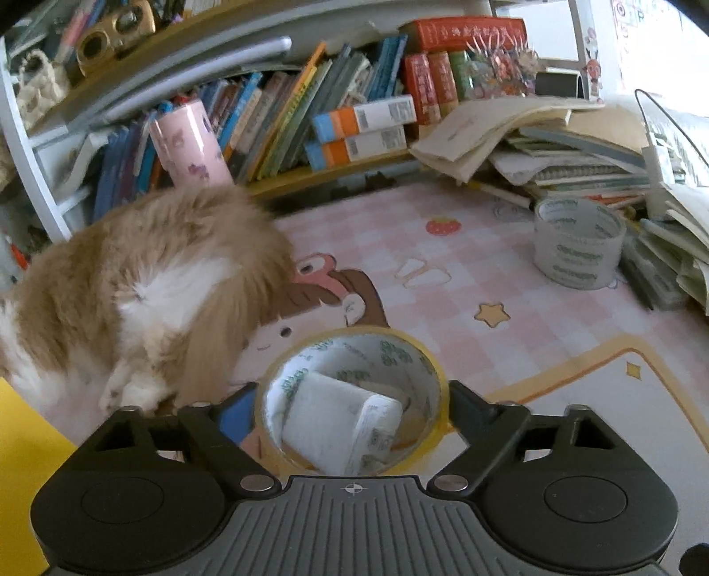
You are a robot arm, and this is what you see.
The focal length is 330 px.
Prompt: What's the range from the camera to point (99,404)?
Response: 23.0 cm

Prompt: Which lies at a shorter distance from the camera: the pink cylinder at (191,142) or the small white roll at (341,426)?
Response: the small white roll

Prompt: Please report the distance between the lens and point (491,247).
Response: 27.9 cm

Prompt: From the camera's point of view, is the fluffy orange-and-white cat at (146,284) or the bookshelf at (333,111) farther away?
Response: the bookshelf

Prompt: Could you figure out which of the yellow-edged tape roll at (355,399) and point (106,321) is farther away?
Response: point (106,321)

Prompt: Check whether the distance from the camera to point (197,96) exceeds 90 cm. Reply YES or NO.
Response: NO

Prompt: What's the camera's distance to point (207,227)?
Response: 28.8 cm

